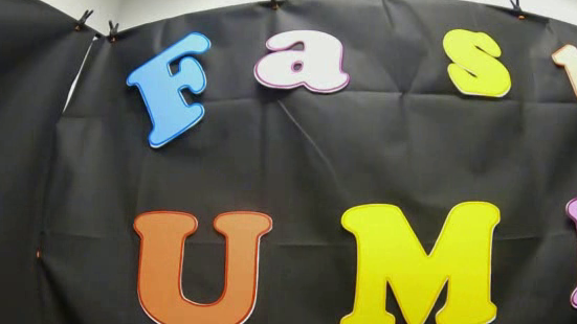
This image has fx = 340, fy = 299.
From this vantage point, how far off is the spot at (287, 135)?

27.9 in

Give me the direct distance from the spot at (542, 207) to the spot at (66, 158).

43.4 in

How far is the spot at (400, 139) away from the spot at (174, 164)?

19.3 in

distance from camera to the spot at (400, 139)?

26.9 in

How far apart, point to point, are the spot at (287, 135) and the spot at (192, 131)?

8.5 in

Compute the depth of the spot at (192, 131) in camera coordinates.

28.7 in

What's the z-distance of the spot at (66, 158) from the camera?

25.7 in

